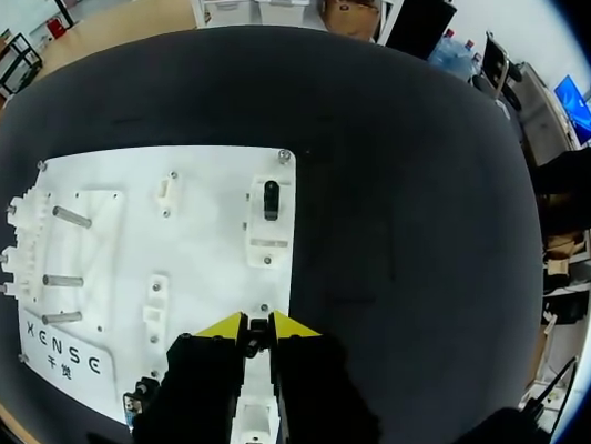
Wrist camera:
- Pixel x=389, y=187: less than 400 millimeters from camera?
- yep
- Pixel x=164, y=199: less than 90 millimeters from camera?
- nope
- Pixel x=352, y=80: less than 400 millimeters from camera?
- yep
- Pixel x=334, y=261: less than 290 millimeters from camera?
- yep
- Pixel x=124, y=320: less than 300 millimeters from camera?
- yep
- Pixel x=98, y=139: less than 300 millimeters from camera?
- yep
